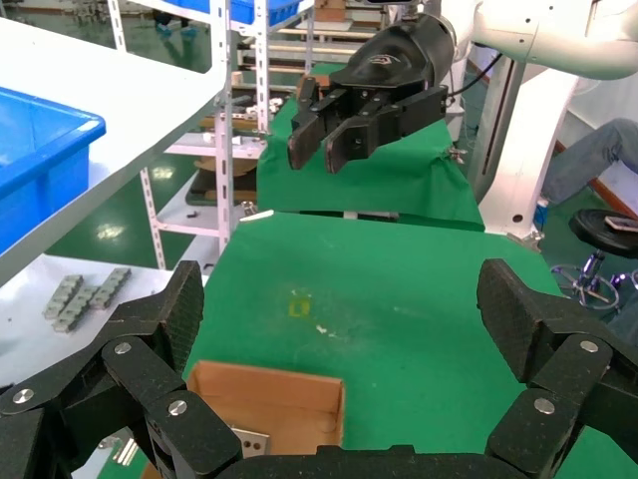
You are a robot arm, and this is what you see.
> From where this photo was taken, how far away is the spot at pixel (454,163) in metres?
Its depth is about 1.36 m.
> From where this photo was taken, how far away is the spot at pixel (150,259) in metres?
Its depth is about 2.03 m.
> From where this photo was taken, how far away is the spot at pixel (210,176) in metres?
Its depth is about 2.07 m.
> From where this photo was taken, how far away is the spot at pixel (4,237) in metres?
Its depth is about 0.29 m.
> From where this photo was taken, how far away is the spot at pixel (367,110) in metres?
Its depth is about 0.34 m.
